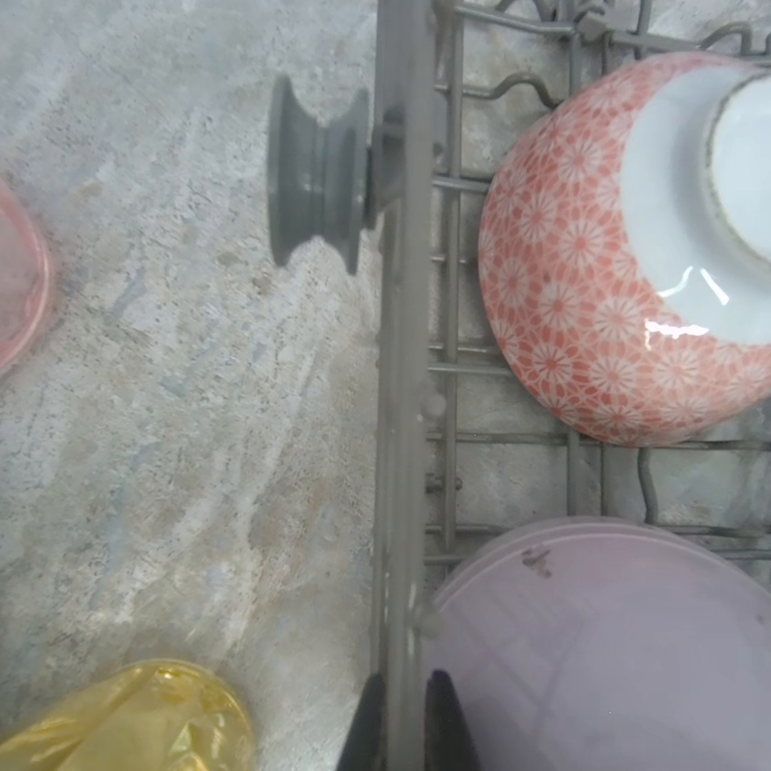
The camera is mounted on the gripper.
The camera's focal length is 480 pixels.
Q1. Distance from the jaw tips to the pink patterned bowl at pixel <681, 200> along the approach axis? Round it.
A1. Approximately 7 cm.

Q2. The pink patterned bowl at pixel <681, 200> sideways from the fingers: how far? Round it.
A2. Around 7 cm right.

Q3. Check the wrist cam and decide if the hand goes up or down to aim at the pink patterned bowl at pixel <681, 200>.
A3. Looks like up.

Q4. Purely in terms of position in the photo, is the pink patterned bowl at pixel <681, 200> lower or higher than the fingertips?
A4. The pink patterned bowl at pixel <681, 200> is higher in the photo.

